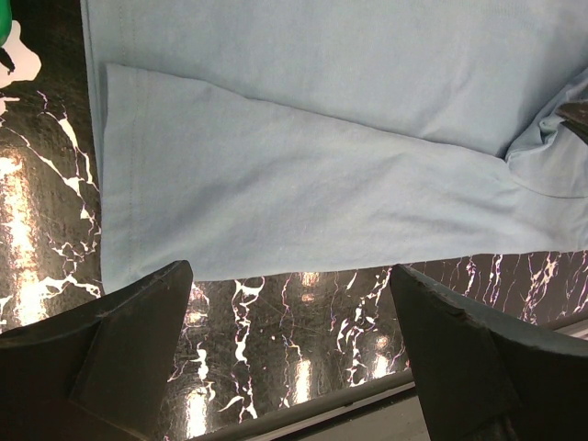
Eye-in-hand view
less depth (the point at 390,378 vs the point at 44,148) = The point at 44,148.
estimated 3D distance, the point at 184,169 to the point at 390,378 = 13.0 in.
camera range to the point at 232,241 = 10.7 in.
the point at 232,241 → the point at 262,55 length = 5.4 in.
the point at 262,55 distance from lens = 10.0 in.
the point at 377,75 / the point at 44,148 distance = 9.8 in.
